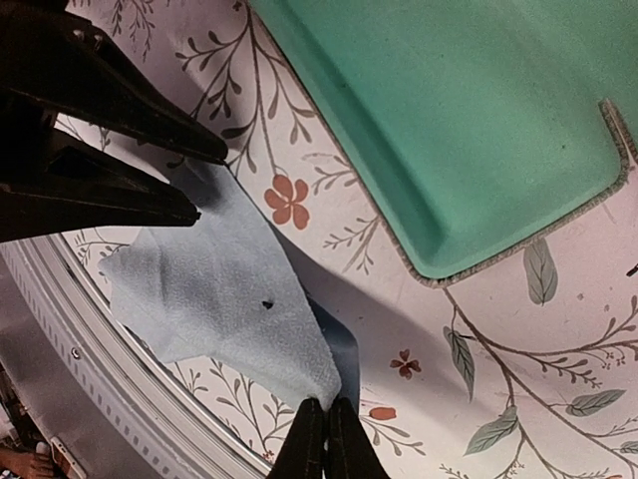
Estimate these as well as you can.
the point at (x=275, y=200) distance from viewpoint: 11.5 cm
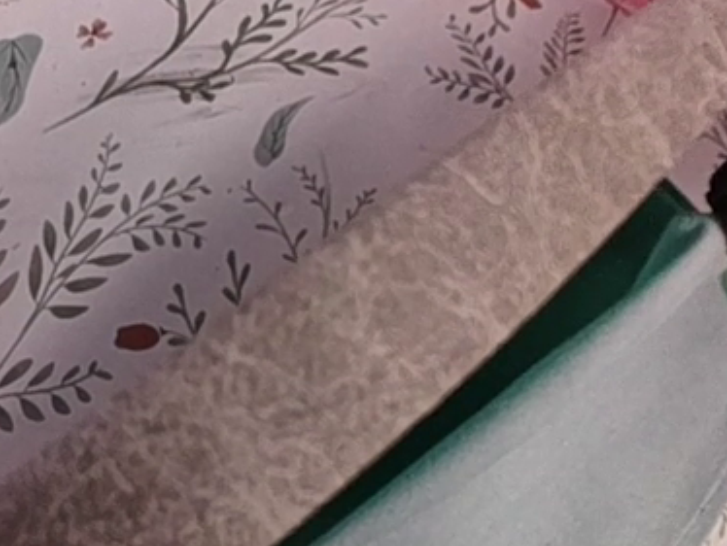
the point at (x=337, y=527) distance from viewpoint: 10.8 cm
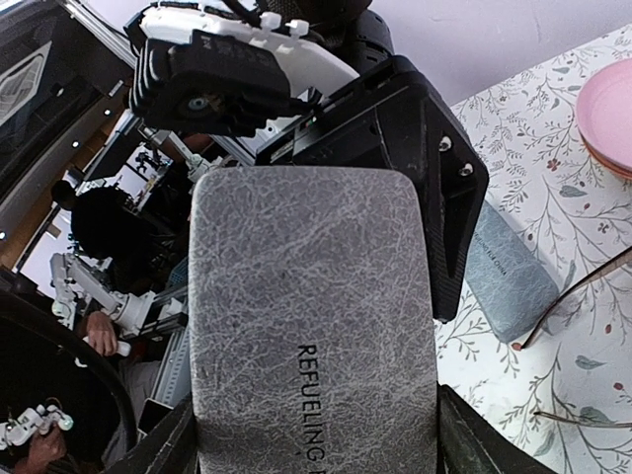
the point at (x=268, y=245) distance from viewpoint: 8.4 cm
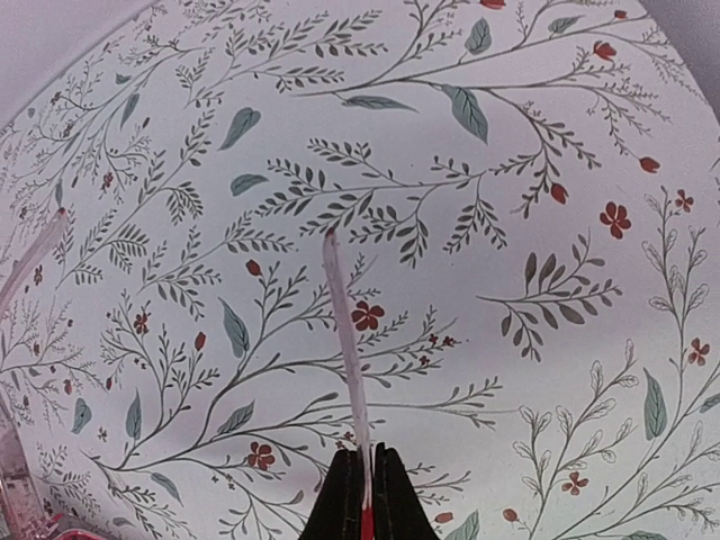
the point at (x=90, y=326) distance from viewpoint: 21.3 cm
